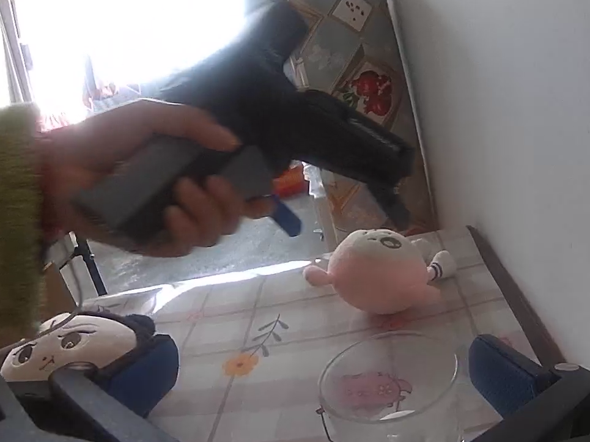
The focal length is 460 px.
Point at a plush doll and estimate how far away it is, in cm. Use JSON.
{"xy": [381, 272], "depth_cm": 37.0}
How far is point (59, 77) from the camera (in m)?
3.271
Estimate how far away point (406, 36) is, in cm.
69.9
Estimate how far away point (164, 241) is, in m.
0.210
